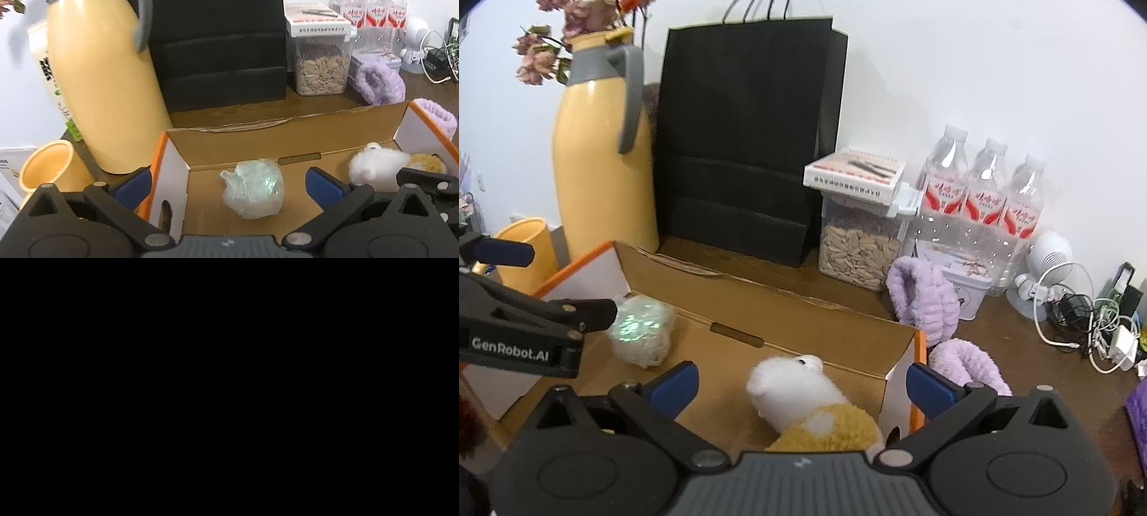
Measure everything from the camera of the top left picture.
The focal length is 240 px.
| the crumpled iridescent plastic ball at <252, 192> width, estimated | 0.06 metres |
| the crumpled iridescent plastic ball at <252, 192> observed depth | 0.22 metres |
| the black paper bag at <217, 22> distance from lens | 0.38 metres |
